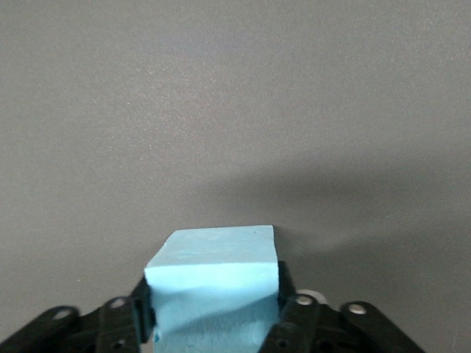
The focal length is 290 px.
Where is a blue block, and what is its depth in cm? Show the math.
Pixel: (211, 277)
Opposite edges: (152, 294), (278, 288)
Apparent span = sqrt((278 - 152)^2 + (294 - 288)^2) = 126 px
Physical span ≈ 5.7 cm
Depth = focal length * physical span / apparent span = 290 * 5.7 / 126 = 13.1 cm
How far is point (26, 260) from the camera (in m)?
0.19
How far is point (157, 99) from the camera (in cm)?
17.5
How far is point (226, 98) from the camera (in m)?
0.17
